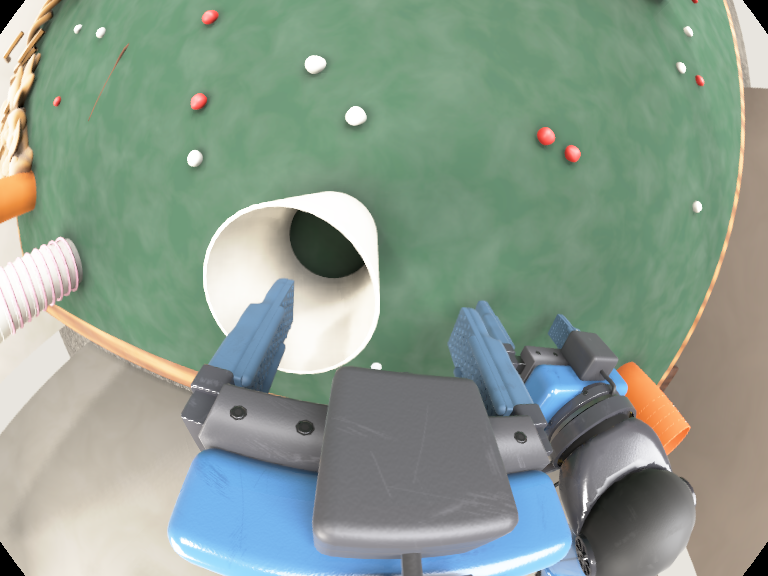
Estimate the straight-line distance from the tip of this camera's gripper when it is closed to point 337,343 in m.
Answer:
0.040

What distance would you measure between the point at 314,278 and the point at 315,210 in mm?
156

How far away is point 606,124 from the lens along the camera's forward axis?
7.66 inches

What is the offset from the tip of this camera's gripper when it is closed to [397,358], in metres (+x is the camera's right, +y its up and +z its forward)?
(0.021, -0.068, 0.162)

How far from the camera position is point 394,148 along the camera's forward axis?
225mm

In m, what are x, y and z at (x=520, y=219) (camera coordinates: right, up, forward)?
(0.136, 0.068, 0.247)

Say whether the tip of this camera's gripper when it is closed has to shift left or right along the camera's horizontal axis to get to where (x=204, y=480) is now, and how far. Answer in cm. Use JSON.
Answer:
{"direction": "left", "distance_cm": 3.3}

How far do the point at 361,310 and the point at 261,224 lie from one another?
9.5 centimetres

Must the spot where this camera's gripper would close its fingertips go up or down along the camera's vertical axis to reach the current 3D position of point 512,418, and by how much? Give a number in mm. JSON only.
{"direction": "down", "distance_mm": 26}

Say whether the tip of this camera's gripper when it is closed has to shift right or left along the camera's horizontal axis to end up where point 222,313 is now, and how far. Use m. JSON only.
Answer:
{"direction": "left", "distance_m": 0.097}

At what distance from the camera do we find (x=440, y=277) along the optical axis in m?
0.276

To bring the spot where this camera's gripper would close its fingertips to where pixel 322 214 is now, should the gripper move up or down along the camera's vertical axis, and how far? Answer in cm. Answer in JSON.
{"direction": "up", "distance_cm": 4.9}

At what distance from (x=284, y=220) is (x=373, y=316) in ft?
0.464

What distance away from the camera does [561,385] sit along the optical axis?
0.146 metres

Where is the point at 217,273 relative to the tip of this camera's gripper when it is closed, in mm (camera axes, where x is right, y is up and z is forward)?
(-97, 24, -9)

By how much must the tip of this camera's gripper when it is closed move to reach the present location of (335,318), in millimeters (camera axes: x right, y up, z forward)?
(-33, -8, 52)

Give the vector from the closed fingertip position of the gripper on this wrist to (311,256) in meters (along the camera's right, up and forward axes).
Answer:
(-0.068, 0.047, 0.112)

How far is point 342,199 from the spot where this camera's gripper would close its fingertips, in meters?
0.094

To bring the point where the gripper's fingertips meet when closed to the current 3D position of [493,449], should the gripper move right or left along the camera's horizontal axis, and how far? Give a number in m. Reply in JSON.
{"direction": "right", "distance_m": 0.024}

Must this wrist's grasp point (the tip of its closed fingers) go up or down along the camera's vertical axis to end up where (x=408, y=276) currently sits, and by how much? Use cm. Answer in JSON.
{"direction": "up", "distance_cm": 2.7}
